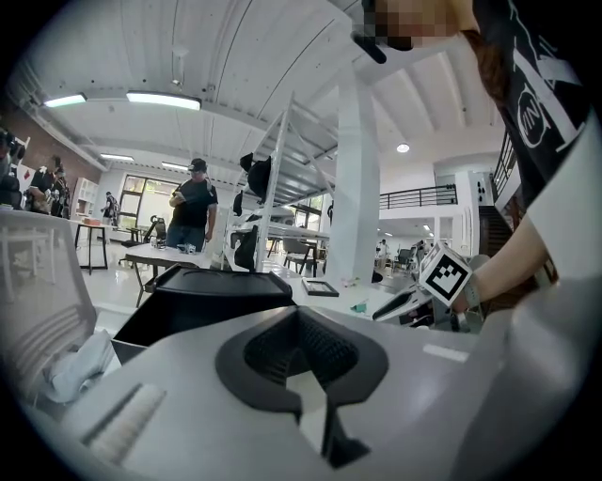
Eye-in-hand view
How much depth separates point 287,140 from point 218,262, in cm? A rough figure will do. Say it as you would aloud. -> one hundred sixty-five centimetres
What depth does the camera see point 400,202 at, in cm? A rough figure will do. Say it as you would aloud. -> five hundred ninety-six centimetres
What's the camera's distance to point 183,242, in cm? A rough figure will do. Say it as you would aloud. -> one hundred forty-three centimetres
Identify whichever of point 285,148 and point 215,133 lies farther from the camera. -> point 215,133
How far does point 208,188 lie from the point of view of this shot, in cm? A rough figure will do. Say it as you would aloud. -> one hundred fifty-three centimetres
